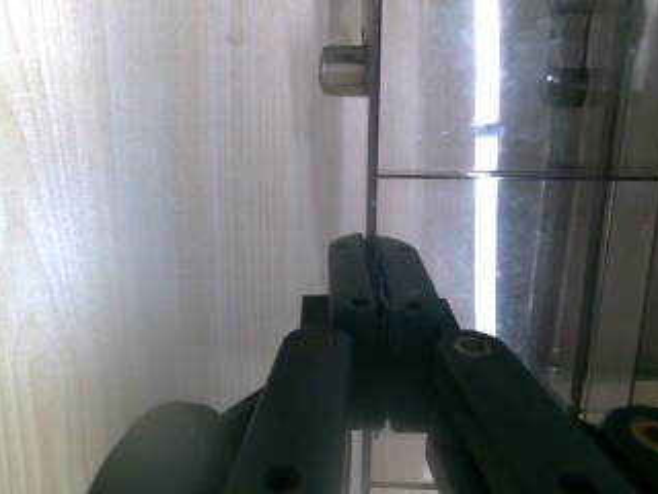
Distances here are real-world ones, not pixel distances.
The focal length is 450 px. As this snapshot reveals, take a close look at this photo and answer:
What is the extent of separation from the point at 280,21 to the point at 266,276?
85 mm

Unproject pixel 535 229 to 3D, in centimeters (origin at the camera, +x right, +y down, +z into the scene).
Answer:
(7.2, -0.6, 15.6)

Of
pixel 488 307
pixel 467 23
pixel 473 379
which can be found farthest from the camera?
pixel 488 307

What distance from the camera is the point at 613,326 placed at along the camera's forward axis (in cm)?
16.3

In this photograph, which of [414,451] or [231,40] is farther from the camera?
[414,451]

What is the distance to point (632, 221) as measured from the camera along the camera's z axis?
15.2 cm

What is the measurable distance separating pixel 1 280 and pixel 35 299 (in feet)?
0.045

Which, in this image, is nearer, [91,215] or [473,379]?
[473,379]

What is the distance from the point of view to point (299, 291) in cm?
16.1

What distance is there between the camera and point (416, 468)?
0.174m

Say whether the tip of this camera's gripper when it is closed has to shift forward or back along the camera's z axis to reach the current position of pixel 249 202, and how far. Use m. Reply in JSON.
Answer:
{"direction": "forward", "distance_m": 0.042}

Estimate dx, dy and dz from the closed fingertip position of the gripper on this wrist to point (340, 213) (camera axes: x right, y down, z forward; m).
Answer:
(-0.005, -0.018, 0.042)

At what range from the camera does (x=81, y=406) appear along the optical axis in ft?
0.558

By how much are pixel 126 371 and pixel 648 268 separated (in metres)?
0.195

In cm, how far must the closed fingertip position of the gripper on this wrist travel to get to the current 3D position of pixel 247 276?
6.1

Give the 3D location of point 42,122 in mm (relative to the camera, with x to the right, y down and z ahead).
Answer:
(-96, -42, 149)

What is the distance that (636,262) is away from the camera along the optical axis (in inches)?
6.21

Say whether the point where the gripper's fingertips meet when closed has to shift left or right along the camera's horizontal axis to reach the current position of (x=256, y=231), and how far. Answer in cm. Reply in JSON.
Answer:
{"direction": "left", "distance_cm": 3.5}

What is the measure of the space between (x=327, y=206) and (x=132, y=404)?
10.6 centimetres

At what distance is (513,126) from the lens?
14.8cm

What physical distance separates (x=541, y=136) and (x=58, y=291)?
177 millimetres

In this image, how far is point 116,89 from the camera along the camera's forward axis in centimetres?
14.6

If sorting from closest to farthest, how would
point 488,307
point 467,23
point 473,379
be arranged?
point 473,379, point 467,23, point 488,307

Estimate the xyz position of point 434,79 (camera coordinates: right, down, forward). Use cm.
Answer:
(3.4, -5.5, 14.5)

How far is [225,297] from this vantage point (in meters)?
0.161

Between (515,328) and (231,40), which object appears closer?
(231,40)

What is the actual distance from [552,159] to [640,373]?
0.293 ft
